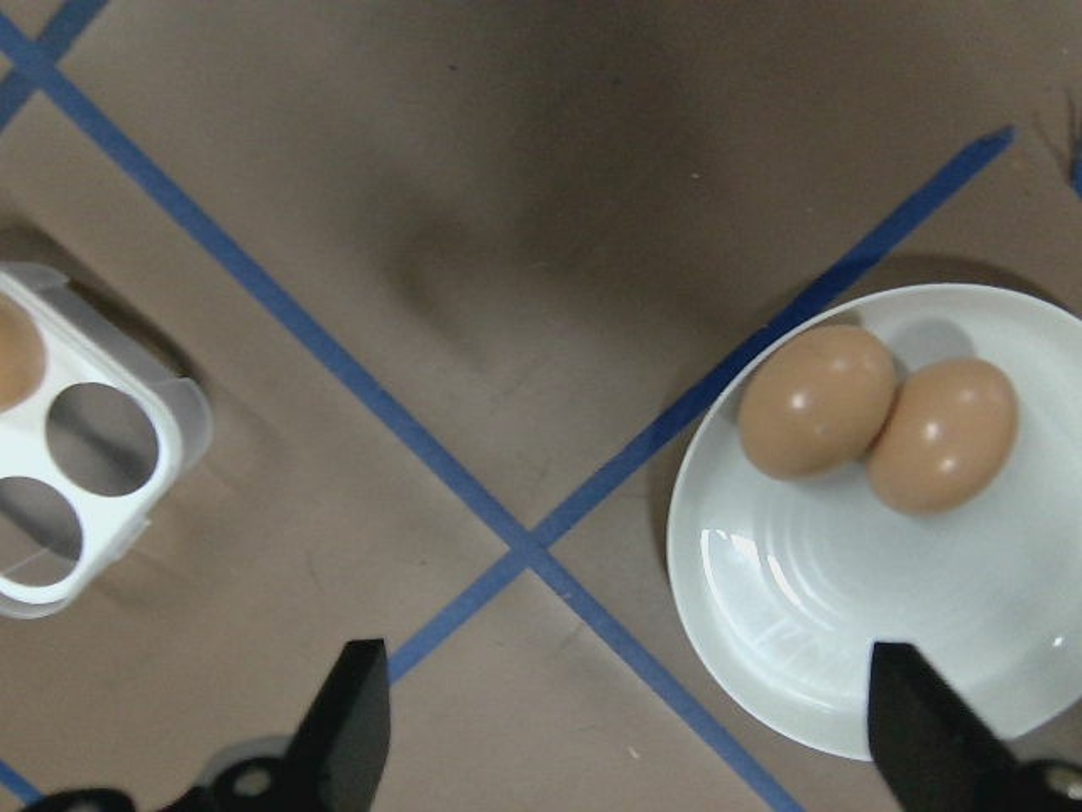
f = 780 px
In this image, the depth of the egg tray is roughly 11.0 inches.
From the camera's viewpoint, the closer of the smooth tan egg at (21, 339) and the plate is the smooth tan egg.
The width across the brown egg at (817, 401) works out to 2.2 inches.
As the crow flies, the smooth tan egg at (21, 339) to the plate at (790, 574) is 10.9 inches.
